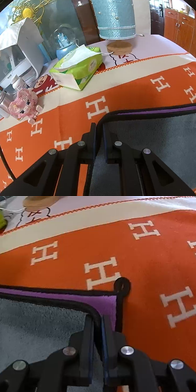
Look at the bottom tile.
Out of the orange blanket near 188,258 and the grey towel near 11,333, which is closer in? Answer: The grey towel
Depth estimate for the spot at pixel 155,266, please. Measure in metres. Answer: 0.212 m
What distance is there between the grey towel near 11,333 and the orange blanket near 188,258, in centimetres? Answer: 24.7 cm
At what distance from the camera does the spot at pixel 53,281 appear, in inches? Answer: 8.6 in
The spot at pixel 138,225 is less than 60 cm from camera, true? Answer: Yes
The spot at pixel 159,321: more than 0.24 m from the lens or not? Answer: No
